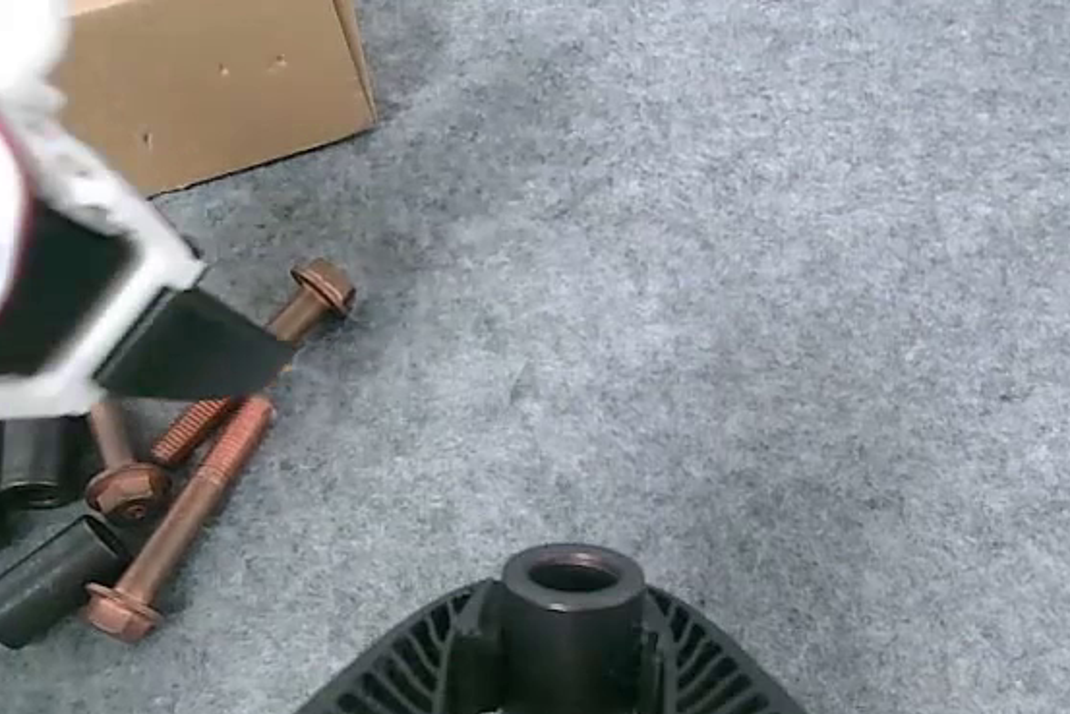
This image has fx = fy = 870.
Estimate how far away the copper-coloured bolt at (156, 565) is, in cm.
22.8
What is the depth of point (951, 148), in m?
0.30
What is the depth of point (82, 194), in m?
0.15
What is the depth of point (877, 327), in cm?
27.3
